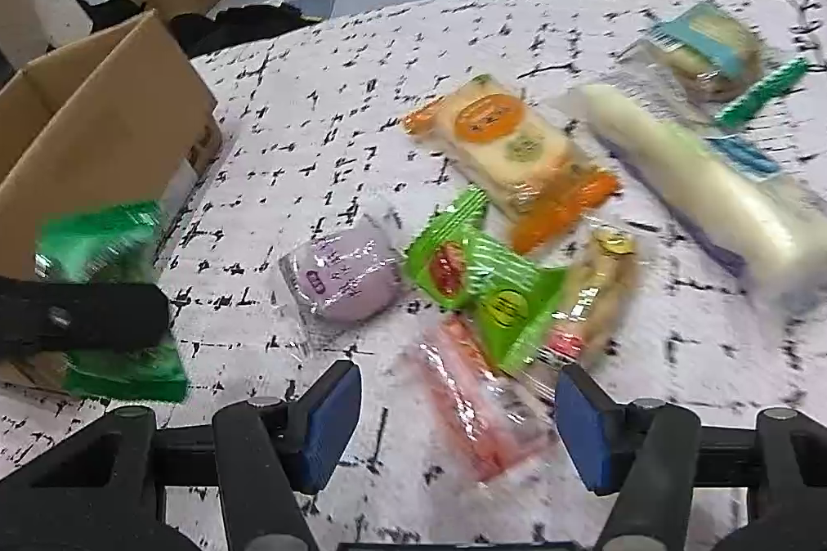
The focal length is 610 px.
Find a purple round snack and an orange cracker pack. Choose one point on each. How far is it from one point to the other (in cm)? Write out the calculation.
Purple round snack: at (347, 275), depth ~ 22.7 cm
Orange cracker pack: at (515, 156), depth ~ 23.6 cm
Gap in the image plane ~ 7.8 cm
Depth gap = 23.6 - 22.7 = 0.9 cm
Straight-line distance = sqrt(gap in the image plane**2 + depth gap**2) = sqrt(7.8**2 + 0.9**2) = 7.9 cm
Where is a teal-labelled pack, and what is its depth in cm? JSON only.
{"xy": [703, 50], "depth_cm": 25.3}
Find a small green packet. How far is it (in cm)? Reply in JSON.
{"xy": [482, 275], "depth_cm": 20.4}
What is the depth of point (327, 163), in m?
0.313
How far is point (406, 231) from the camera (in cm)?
26.1
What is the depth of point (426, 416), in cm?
20.2
